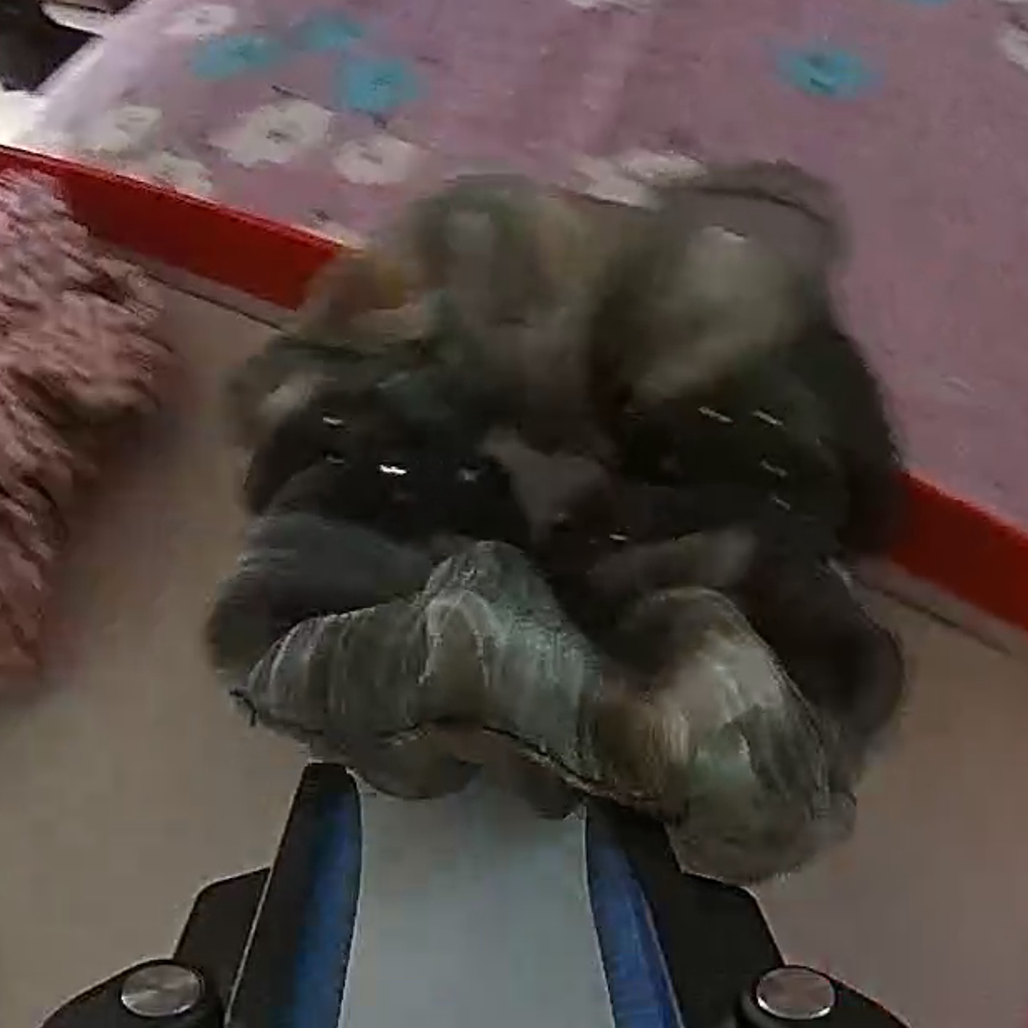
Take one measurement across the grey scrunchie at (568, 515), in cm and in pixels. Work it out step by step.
True size: about 8.5 cm
Edge pixels: (247, 462), (881, 542)
Apparent size = sqrt((881 - 247)^2 + (542 - 462)^2) = 639 px
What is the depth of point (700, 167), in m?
0.21
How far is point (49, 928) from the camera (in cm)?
14.6
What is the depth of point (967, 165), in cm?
20.2
